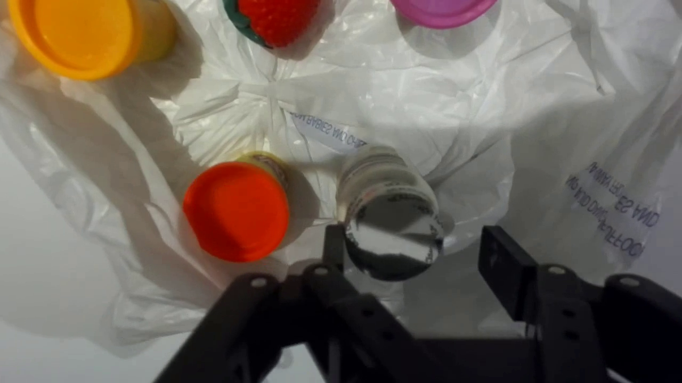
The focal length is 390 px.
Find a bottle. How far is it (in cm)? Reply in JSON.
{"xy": [391, 218], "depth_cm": 15.0}
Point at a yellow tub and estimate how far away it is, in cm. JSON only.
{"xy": [80, 32], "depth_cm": 16.5}
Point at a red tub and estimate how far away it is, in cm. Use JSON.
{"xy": [237, 213], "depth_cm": 18.9}
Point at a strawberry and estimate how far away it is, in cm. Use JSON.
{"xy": [279, 19], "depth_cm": 17.2}
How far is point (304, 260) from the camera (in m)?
0.244
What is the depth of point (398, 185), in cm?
15.3
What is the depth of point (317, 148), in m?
0.224
